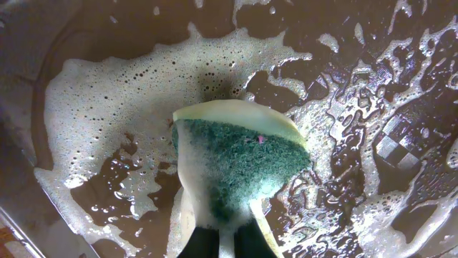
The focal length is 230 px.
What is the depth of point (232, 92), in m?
0.11
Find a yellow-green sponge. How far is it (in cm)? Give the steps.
Pixel: (240, 161)
Endpoints: (189, 195), (270, 109)
Span in the image = sqrt((270 - 189)^2 + (195 - 109)^2) = 118 px
Actual span: about 4.5 cm
Distance from the camera = focal length * actual span / span in the image = 230 * 4.5 / 118 = 8.8 cm
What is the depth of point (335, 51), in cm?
10.9
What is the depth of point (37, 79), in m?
0.09
